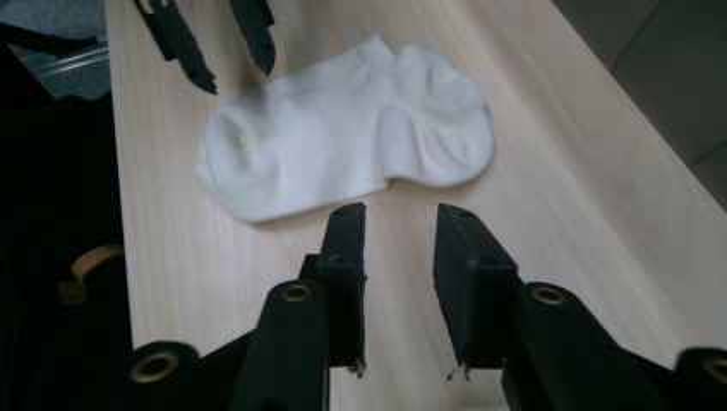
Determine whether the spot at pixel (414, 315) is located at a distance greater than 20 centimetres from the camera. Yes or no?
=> No.
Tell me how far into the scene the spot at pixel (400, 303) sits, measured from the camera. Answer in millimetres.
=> 160 millimetres.
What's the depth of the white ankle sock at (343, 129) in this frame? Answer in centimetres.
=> 19.2 centimetres.
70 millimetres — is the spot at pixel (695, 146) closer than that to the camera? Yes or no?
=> No.
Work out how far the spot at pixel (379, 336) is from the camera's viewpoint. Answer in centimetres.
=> 15.6 centimetres.
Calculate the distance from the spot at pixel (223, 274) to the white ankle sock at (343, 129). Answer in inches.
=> 3.6 inches.
